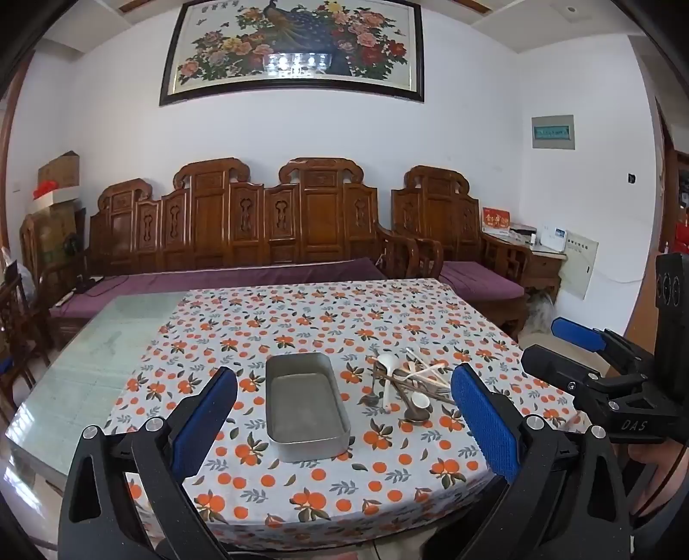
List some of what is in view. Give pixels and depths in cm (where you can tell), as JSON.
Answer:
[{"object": "orange-print tablecloth", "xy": [301, 318], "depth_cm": 74.1}, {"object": "carved wooden sofa", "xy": [241, 224], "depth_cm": 148.8}, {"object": "empty grey metal tray", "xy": [307, 433], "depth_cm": 38.7}, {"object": "glass-topped table", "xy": [94, 344]}]

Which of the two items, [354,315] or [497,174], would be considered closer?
[354,315]

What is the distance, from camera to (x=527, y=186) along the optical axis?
173.7 cm

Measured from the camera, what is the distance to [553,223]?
1.537 meters

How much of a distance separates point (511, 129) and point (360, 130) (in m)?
1.364

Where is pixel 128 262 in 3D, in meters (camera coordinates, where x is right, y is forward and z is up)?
(-1.473, 1.363, 0.206)

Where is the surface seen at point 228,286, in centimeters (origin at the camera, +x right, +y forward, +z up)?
(-57.5, 122.9, 3.4)

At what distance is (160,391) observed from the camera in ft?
1.388

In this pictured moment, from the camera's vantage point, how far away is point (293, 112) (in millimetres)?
1369

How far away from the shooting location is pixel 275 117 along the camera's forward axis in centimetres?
136.0

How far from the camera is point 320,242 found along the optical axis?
1592 mm

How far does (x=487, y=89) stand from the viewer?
56.56 inches

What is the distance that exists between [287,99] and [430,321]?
1.556 meters

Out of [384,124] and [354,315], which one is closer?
[354,315]

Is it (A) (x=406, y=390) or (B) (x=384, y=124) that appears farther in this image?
(B) (x=384, y=124)

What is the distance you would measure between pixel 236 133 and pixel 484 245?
1.847m

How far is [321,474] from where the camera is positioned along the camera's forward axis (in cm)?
31.9

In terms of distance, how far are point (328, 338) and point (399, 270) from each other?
2.376ft
